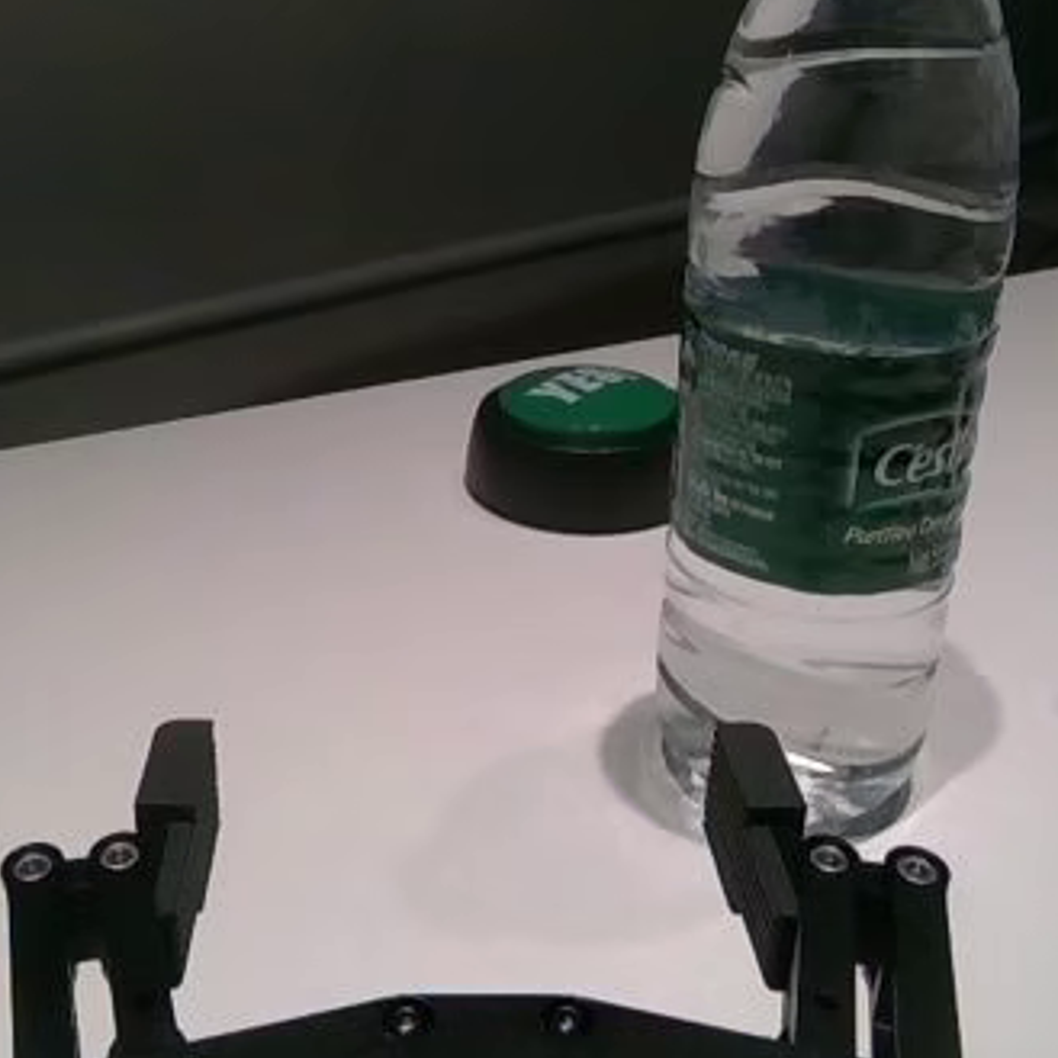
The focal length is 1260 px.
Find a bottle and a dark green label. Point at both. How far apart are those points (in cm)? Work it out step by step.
Bottle: pixel (853, 168), depth ≈ 23.9 cm
Dark green label: pixel (818, 474), depth ≈ 26.0 cm
Offset across the image ≈ 5.9 cm
Depth offset = 26.0 − 23.9 = 2.1 cm
Straight-line distance = √(offset across the image² + depth offset²) = √(5.9² + 2.1²) = 6.3 cm
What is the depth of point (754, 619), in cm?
27.8
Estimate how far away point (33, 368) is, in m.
0.752
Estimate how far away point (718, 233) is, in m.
0.260
